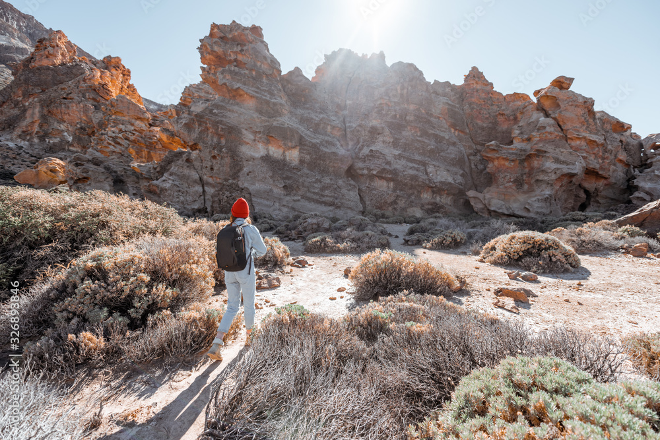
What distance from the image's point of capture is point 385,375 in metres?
2.10

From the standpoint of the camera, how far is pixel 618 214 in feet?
47.0

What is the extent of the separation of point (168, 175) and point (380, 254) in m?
16.9

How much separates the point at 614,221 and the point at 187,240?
1691 centimetres

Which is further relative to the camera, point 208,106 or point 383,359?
point 208,106

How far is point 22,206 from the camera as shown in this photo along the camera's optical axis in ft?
15.2

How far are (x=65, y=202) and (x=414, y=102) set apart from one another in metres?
24.6

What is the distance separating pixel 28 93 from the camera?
20812mm

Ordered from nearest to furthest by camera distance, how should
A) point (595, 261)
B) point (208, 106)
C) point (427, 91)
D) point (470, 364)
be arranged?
point (470, 364), point (595, 261), point (208, 106), point (427, 91)

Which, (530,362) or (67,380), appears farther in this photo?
(67,380)

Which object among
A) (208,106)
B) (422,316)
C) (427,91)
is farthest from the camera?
(427,91)

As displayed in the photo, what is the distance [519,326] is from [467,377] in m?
1.22

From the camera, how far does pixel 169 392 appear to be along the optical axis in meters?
2.23

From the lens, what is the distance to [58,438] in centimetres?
147

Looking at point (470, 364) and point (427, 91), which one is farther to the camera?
point (427, 91)

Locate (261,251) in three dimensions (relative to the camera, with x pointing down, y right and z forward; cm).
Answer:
(39, -87, 302)

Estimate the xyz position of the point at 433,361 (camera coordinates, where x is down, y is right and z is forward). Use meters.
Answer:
(1.27, 0.93, 2.12)

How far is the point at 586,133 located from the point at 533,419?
2495 cm

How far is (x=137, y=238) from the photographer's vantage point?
17.5ft

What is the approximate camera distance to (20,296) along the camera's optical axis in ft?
11.3

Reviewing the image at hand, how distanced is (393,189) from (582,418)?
66.4ft

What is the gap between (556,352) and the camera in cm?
203

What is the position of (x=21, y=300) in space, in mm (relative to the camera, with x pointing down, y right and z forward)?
(1076, -4122, 3164)
